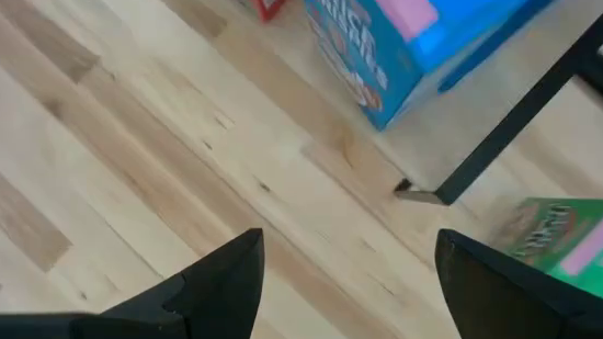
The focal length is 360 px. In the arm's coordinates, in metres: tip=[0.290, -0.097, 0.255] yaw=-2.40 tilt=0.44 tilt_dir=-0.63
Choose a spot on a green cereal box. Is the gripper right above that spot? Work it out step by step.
Green cereal box: at (581, 238)
Going straight down, the gripper lands at: (354, 219)
Gap right in the picture ≈ 0.158 m
Gap up in the picture ≈ -0.010 m
Picture right, in the arm's axes = (cos(yaw), sin(yaw)) = (cos(-2.40), sin(-2.40)) = (-0.737, -0.675)
Picture up, in the arm's axes = (-sin(yaw), cos(yaw)) = (0.675, -0.737)
Move = gap right × picture right + gap up × picture up = 0.158 × (-0.737, -0.675) + (-0.010) × (0.675, -0.737) = (-0.123, -0.099) m
New position = tip + move = (0.290, -0.097) + (-0.123, -0.099) = (0.167, -0.196) m
Length of the move = √((-0.123)² + (-0.099)²) = 0.158 m
Lined up (within 0.02 m)? 0.158 ≥ 0.02, so no
